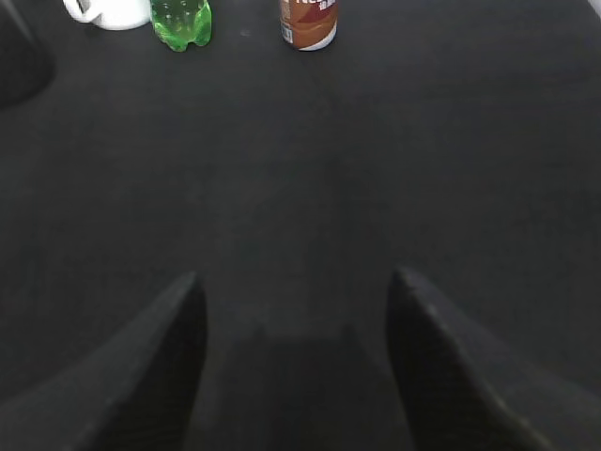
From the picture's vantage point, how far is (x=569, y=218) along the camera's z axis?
1.031 feet

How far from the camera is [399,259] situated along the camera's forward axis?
1.011 feet

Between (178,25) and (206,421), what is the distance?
35.3 centimetres

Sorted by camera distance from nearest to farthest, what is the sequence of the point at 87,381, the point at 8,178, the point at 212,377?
the point at 87,381 < the point at 212,377 < the point at 8,178

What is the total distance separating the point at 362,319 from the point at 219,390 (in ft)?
0.310

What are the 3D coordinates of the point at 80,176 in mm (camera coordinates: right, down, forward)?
(-182, -26, 380)

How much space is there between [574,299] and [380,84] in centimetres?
23.1

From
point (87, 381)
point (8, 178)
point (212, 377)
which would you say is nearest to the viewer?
point (87, 381)

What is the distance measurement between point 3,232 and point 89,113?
132 millimetres

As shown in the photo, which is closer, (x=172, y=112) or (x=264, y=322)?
(x=264, y=322)

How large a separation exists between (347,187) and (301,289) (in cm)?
9.0

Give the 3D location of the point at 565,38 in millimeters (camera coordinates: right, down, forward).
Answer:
(239, -154, 423)

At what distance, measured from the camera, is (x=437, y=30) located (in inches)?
17.64

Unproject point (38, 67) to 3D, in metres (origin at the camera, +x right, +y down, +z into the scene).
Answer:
(-0.255, -0.137, 0.449)

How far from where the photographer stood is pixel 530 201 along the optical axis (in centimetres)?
32.5

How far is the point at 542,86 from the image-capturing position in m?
0.389

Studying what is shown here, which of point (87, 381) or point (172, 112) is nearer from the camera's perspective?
point (87, 381)

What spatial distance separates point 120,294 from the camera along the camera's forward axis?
1.026 feet

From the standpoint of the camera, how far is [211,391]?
0.270m

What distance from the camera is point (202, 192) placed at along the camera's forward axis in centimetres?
35.9

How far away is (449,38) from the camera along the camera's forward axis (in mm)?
440

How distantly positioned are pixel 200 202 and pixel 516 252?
8.92 inches

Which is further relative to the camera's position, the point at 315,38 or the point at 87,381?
the point at 315,38
